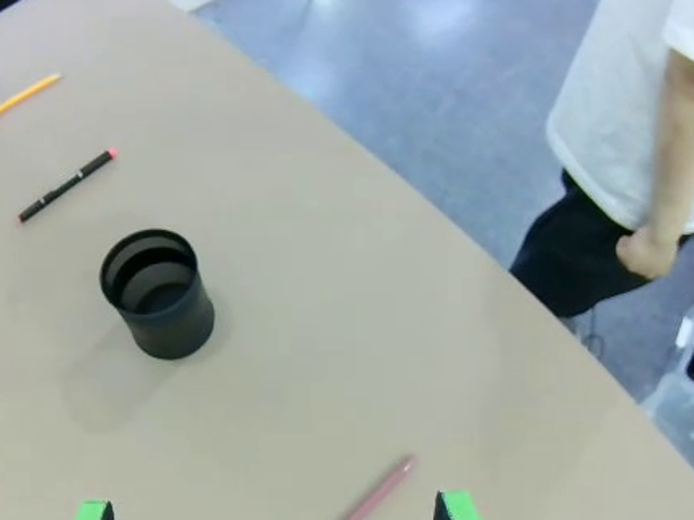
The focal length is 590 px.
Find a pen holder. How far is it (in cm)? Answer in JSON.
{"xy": [147, 276], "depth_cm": 53.5}
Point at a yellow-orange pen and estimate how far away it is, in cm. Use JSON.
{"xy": [54, 77], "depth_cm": 71.2}
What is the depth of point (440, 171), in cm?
173.3
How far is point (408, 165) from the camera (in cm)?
174.9
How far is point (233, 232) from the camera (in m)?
0.60
